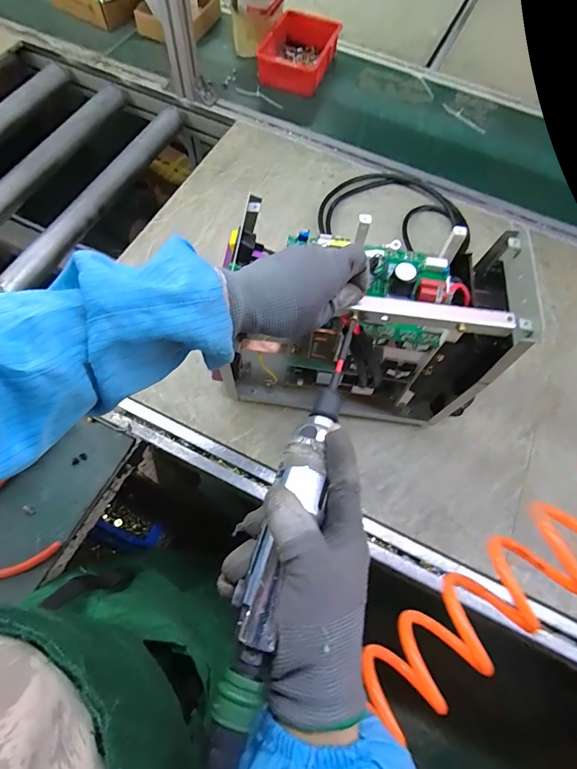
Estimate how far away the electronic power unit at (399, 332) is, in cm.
47.4
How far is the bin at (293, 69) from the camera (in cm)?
84.8
